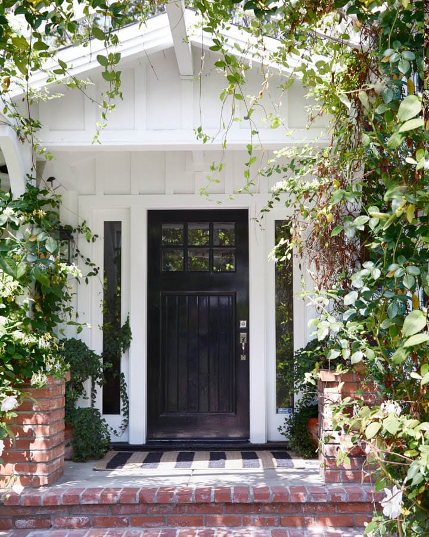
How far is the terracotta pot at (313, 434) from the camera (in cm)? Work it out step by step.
Edge pixels: (316, 417), (316, 447)
Physical size ≈ 21.3 cm
Size in pixels = 447 − 417 = 30 px
Focal length ≈ 650 px
Depth = focal length × physical size / size in pixels = 650 × 21.3 / 30 = 461.5 cm
